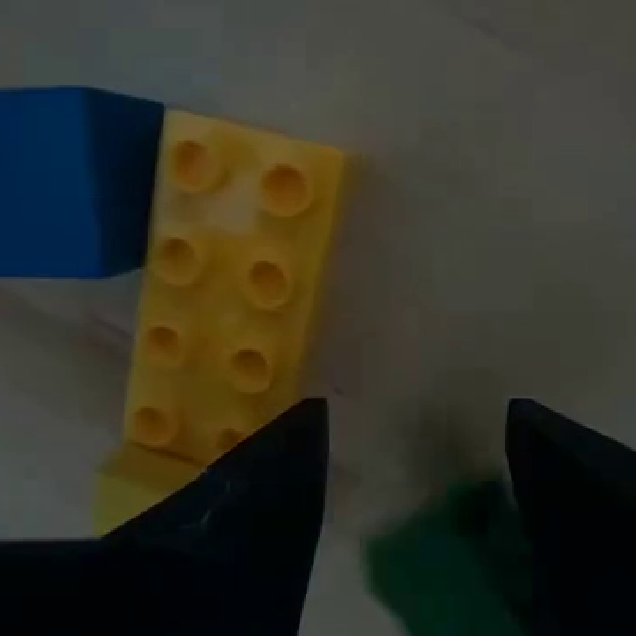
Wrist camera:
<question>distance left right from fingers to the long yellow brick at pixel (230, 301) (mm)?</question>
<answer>35 millimeters to the left</answer>
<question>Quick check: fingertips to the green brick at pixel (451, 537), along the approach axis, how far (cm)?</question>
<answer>Roughly 0.6 centimeters</answer>
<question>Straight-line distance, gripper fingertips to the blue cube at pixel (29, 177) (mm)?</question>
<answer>Roughly 80 millimeters</answer>
